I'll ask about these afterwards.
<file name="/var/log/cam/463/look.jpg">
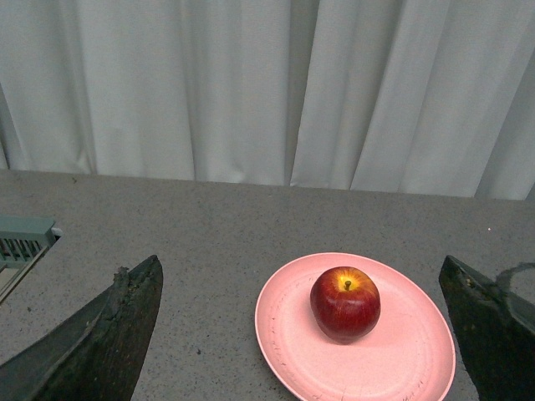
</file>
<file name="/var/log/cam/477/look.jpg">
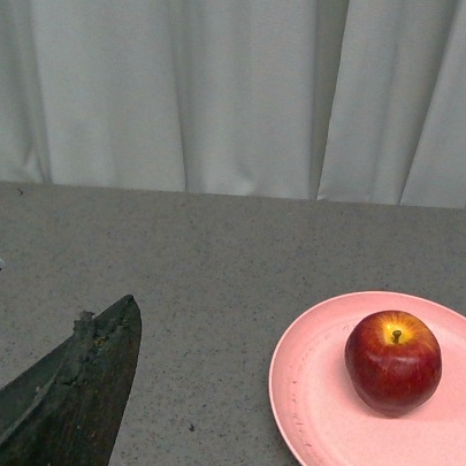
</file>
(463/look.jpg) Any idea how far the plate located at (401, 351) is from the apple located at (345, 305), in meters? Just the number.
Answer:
0.100
